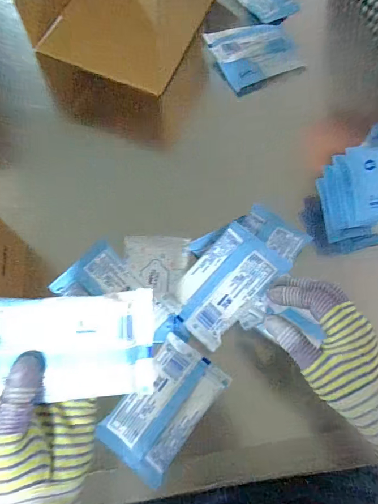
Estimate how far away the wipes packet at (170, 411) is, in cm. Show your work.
Endpoints: (206, 358), (124, 464)
Physical size ≈ 14.3 cm
Size in pixels = √((206 − 124)² + (464 − 358)²) = 134 px
Focal length ≈ 360 px
Distance = focal length × physical size ÷ size in pixels = 360 × 14.3 ÷ 134 = 38.4 cm
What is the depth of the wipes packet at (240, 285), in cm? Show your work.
Endpoints: (264, 243), (187, 329)
Physical size ≈ 13.2 cm
Size in pixels = √((264 − 187)² + (329 − 243)²) = 115 px
Distance = focal length × physical size ÷ size in pixels = 360 × 13.2 ÷ 115 = 41.3 cm
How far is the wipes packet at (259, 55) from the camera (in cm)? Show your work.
Endpoints: (218, 67), (289, 36)
Physical size ≈ 12.4 cm
Size in pixels = √((289 − 218)² + (67 − 36)²) = 77 px
Distance = focal length × physical size ÷ size in pixels = 360 × 12.4 ÷ 77 = 58.0 cm
